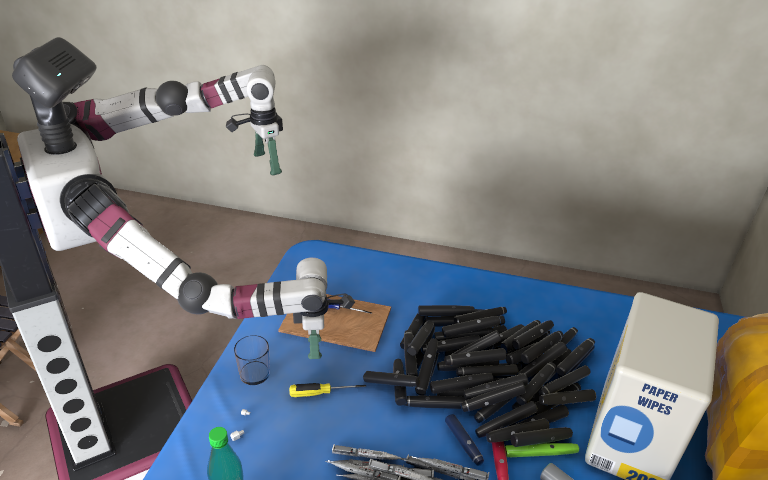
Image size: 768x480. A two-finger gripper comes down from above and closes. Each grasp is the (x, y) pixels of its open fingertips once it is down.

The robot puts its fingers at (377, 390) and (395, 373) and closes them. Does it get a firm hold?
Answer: Yes

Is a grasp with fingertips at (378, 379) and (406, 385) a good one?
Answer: No

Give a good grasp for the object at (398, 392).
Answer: [[385, 394], [386, 369]]

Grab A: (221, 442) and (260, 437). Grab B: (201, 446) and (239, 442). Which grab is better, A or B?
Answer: B

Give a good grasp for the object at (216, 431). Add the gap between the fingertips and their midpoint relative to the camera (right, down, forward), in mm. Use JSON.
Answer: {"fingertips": [[205, 449], [234, 441]], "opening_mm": 51, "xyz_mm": [-287, 360, 1111]}

